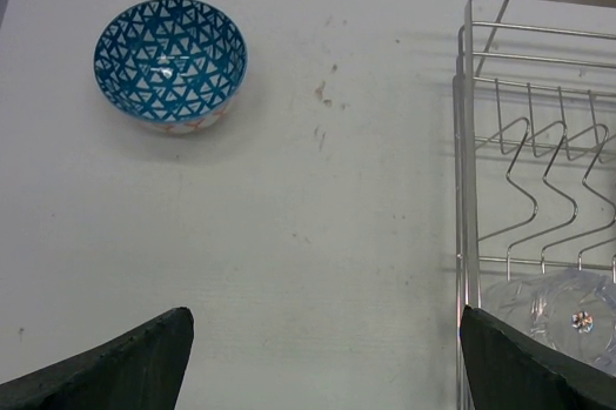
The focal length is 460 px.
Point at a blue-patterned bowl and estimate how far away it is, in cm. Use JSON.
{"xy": [171, 58], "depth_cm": 39.9}
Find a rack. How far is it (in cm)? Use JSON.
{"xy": [555, 96], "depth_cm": 43.9}
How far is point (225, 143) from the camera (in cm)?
40.1
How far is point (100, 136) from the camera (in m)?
0.394
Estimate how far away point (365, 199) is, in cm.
39.8
